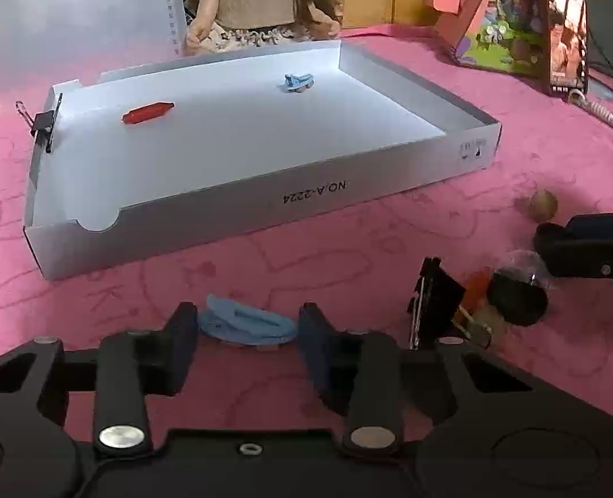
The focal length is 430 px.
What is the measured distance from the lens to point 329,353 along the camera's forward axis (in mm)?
106

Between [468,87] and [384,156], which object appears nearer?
[384,156]

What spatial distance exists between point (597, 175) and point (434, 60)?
0.907 ft

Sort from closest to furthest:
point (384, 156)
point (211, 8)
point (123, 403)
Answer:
point (123, 403) < point (384, 156) < point (211, 8)

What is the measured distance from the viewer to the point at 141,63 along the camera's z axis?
405 mm

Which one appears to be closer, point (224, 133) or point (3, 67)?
point (224, 133)

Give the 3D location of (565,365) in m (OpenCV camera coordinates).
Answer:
(0.123, 0.056, 0.169)

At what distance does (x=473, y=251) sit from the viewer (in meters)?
0.23

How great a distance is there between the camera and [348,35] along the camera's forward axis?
562mm

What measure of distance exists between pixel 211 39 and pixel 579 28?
0.46 meters

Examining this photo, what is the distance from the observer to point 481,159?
11.12 inches

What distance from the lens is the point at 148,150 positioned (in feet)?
0.93

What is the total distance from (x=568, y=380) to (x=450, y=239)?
0.10 metres

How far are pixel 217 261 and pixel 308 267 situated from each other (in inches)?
1.77

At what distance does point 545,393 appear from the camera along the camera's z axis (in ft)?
0.23

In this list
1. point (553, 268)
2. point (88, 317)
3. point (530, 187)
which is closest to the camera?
point (88, 317)

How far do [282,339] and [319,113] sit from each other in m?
0.23

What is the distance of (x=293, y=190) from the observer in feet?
0.72

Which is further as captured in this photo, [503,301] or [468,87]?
[468,87]

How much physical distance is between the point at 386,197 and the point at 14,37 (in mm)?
405

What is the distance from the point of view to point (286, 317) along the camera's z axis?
16.9 centimetres

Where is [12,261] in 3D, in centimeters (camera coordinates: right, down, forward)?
(-16.0, 1.1, 19.5)

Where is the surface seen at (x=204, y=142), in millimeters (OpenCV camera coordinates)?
(-73, -77, 297)
